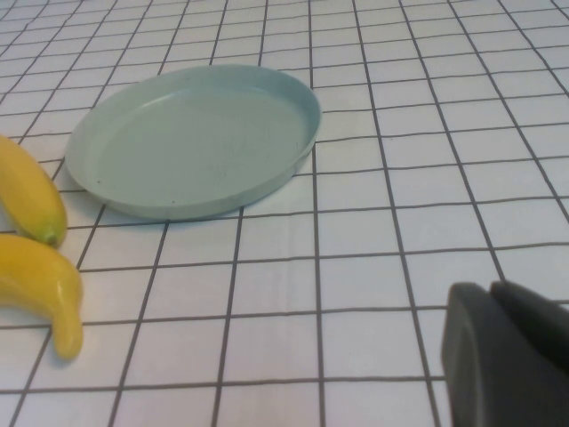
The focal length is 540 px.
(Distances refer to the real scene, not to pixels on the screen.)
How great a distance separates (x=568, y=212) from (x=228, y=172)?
20.7cm

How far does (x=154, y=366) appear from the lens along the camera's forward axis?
0.860 ft

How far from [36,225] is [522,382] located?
300 millimetres

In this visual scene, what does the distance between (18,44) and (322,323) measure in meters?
0.497

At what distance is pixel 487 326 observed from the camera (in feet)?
0.307

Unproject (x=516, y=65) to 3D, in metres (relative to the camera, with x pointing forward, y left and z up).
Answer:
(0.429, -0.184, 0.126)

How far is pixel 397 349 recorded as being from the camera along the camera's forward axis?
252mm

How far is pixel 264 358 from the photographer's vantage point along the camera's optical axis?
0.845 feet

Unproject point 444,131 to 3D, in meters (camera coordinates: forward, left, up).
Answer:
(0.375, -0.111, 0.065)

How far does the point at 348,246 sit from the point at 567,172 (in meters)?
0.144

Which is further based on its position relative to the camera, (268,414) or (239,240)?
(239,240)

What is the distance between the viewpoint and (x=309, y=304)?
10.95 inches

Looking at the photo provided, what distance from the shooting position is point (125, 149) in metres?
0.400

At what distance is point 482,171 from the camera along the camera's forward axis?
1.112ft

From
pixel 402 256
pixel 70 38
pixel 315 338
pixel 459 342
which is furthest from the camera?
pixel 70 38

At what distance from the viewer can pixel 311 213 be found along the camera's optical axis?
1.078 ft

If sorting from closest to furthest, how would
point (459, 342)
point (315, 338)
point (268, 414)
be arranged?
1. point (459, 342)
2. point (268, 414)
3. point (315, 338)

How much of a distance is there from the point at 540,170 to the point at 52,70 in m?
0.440

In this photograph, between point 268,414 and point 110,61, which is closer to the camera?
point 268,414

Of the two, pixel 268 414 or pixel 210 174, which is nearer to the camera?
pixel 268 414

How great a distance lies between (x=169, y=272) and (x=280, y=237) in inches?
2.64

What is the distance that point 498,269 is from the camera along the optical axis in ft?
0.924

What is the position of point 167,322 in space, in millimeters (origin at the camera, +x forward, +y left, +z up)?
(281, 60, -51)
